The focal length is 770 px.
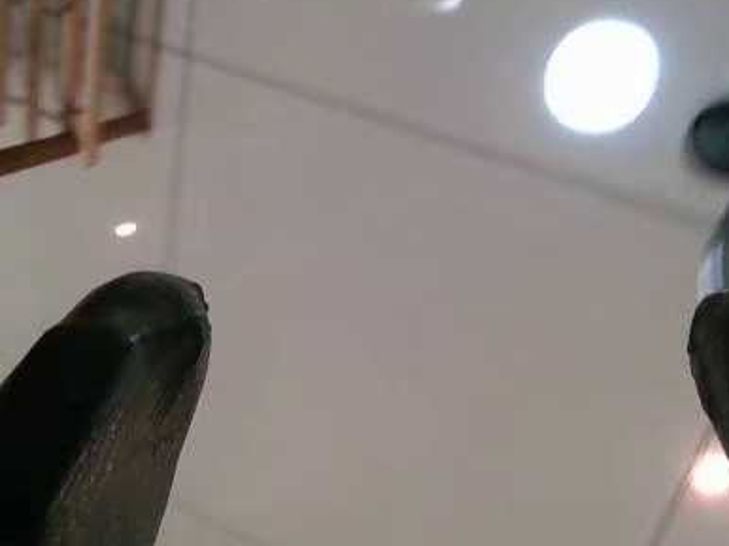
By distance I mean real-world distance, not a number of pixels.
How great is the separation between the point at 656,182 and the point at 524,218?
0.375 feet

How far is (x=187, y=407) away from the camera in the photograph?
9.7 cm

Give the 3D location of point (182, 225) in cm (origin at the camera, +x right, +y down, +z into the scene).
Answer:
(-19.6, -5.2, 83.5)

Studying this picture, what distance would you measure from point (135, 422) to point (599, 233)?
608 mm

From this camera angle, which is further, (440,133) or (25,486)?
(440,133)

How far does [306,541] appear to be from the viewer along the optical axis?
0.94 m

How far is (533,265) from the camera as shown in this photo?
0.67m

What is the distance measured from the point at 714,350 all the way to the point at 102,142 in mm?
733

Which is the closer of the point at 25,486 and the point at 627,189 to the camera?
the point at 25,486

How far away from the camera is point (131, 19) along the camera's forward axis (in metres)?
0.73

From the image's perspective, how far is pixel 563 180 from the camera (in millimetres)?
633

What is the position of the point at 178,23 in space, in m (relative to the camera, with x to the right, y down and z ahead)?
(-0.177, -0.238, 0.725)

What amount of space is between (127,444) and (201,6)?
0.70m

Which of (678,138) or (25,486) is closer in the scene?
(25,486)

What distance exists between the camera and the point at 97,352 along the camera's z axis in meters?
0.07

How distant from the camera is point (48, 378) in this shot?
0.07 m

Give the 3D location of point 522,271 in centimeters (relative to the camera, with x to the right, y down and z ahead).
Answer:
(14.1, -0.2, 68.0)

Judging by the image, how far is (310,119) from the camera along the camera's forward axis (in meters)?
0.71

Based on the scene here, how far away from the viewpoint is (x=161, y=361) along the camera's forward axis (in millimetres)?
82

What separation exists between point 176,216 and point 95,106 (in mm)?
158

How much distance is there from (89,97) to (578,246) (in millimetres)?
463
